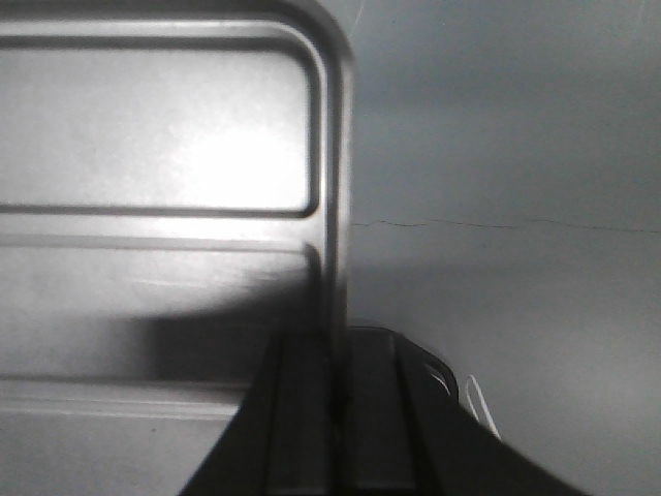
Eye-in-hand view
Operator: Which is closest to the camera between the spot at (x=71, y=292) and the spot at (x=396, y=460)?
(a) the spot at (x=396, y=460)
(b) the spot at (x=71, y=292)
Robot: a
Operator: Estimate how far from the lens the spot at (x=285, y=120) is.
(a) 631 millimetres
(b) 111 millimetres
(c) 198 millimetres
(d) 354 millimetres
Robot: b
Operator: depth of the spot at (x=208, y=295)
(a) 251 millimetres
(b) 542 millimetres
(c) 117 millimetres
Robot: c
Operator: Looking at this photo, what's the depth of the spot at (x=142, y=194)?
(a) 226 millimetres
(b) 117 millimetres
Robot: b
Operator: From this vantage point, how far off is the spot at (x=101, y=198)?
(a) 118 millimetres
(b) 201 millimetres
Robot: a
Operator: Can you tell if the spot at (x=463, y=420) is more than 150 millimetres away from the camera?
(a) Yes
(b) No
Robot: b
Operator: How far from the spot at (x=208, y=295) is the spot at (x=396, y=460)?
(a) 208 millimetres
(b) 59 millimetres
(c) 390 millimetres
(d) 111 millimetres
Robot: b
